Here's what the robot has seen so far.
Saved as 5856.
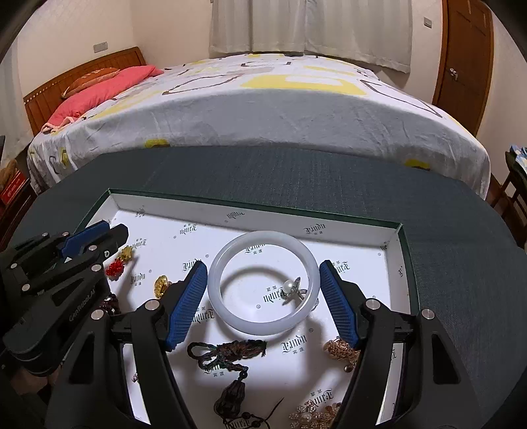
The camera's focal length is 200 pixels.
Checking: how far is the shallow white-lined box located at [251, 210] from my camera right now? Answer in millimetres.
~175 millimeters
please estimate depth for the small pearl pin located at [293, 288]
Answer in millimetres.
~150 millimeters
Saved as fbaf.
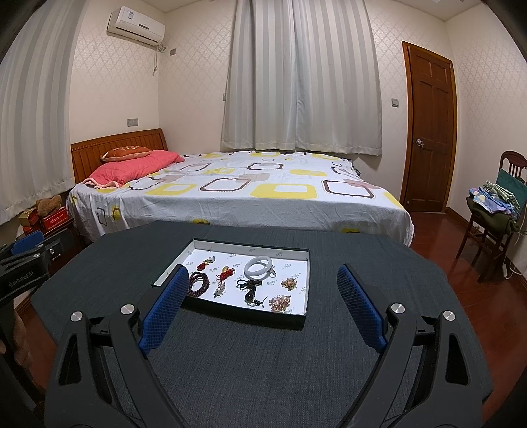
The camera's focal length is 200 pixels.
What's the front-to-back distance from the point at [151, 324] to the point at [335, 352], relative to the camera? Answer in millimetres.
~195 millimeters
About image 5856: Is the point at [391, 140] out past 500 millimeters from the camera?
Nope
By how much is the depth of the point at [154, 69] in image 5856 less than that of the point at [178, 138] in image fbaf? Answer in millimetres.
1142 millimeters
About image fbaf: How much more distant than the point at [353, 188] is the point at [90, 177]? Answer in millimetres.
~234 millimeters
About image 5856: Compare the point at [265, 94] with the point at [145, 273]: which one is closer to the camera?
The point at [145, 273]
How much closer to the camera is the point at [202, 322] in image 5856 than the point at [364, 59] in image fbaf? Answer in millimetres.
1287 millimeters
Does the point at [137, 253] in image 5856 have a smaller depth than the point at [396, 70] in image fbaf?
Yep
